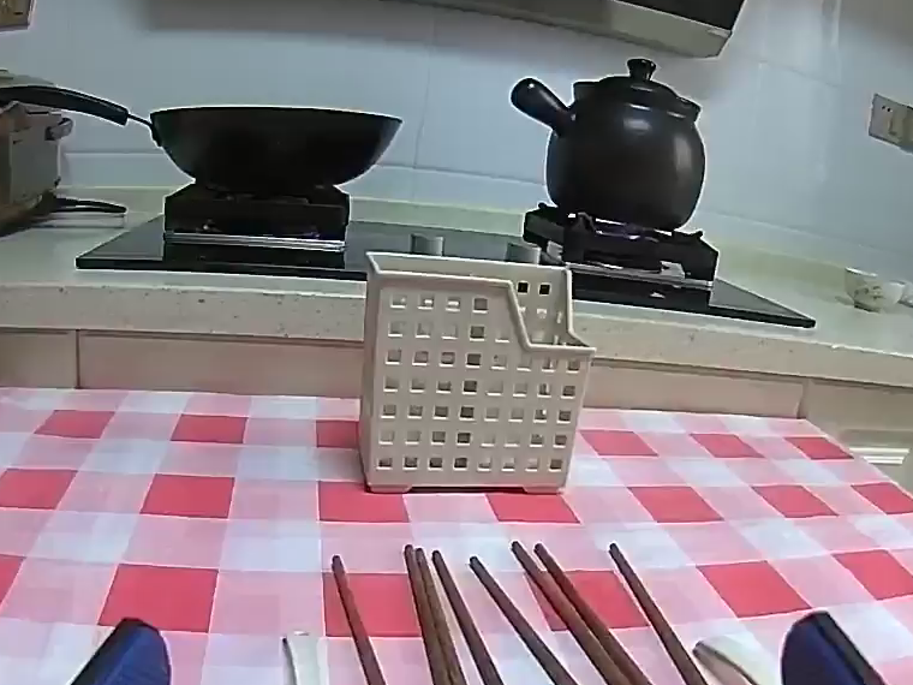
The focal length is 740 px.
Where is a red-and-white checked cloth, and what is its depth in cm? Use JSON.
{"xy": [61, 513], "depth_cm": 40.0}
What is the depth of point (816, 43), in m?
1.194
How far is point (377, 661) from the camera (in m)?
0.326
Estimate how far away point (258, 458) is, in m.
0.514
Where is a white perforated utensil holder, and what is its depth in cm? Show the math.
Location: (476, 361)
Edges: (365, 370), (587, 381)
Size in the image = √((587 - 365)² + (381 - 370)²) = 222 px
Real size ≈ 14.6 cm
Depth = focal length · real size / size in the image = 740 · 14.6 / 222 = 48.7 cm
